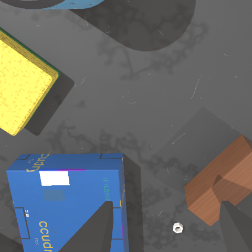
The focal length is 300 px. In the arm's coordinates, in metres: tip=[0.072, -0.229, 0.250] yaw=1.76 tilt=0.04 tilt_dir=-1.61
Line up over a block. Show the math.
Block: pixel (227, 179)
Where the gripper would land: (162, 108)
Error right in the picture ≈ 0.058 m
Error up in the picture ≈ -0.053 m
Picture right, in the arm's axes = (cos(yaw), sin(yaw)) = (cos(1.76), sin(1.76)) = (-0.188, 0.982)
Picture up, in the arm's axes = (-sin(yaw), cos(yaw)) = (-0.982, -0.188)
Move = error right · picture right + error up · picture up = 0.058 · (-0.188, 0.982) + (-0.053) · (-0.982, -0.188) = (0.041, 0.067) m
Target = tip + move = (0.072, -0.229) + (0.041, 0.067) = (0.113, -0.162) m
Length of the move = √(0.041² + 0.067²) = 0.079 m
Lined up to begin with (within 0.02 m)? 0.079 ≥ 0.02, so no
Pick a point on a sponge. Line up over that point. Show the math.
Sponge: pixel (8, 77)
Where the gripper would land: (162, 108)
Error right in the picture ≈ -0.131 m
Error up in the picture ≈ 0.035 m
Picture right, in the arm's axes = (cos(yaw), sin(yaw)) = (cos(1.76), sin(1.76)) = (-0.188, 0.982)
Picture up, in the arm's axes = (-sin(yaw), cos(yaw)) = (-0.982, -0.188)
Move = error right · picture right + error up · picture up = -0.131 · (-0.188, 0.982) + 0.035 · (-0.982, -0.188) = (-0.010, -0.135) m
Target = tip + move = (0.072, -0.229) + (-0.010, -0.135) = (0.062, -0.364) m
Length of the move = √((-0.010)² + (-0.135)²) = 0.135 m
Lined up to begin with (within 0.02 m)? 0.135 ≥ 0.02, so no
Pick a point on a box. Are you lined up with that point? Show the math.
Box: pixel (66, 197)
Where the gripper would land: (162, 108)
Error right in the picture ≈ -0.090 m
Error up in the picture ≈ -0.077 m
Picture right, in the arm's axes = (cos(yaw), sin(yaw)) = (cos(1.76), sin(1.76)) = (-0.188, 0.982)
Picture up, in the arm's axes = (-sin(yaw), cos(yaw)) = (-0.982, -0.188)
Move = error right · picture right + error up · picture up = -0.090 · (-0.188, 0.982) + (-0.077) · (-0.982, -0.188) = (0.093, -0.074) m
Target = tip + move = (0.072, -0.229) + (0.093, -0.074) = (0.165, -0.303) m
Length of the move = √(0.093² + (-0.074)²) = 0.119 m
Lined up (within 0.02 m)? 0.119 ≥ 0.02, so no
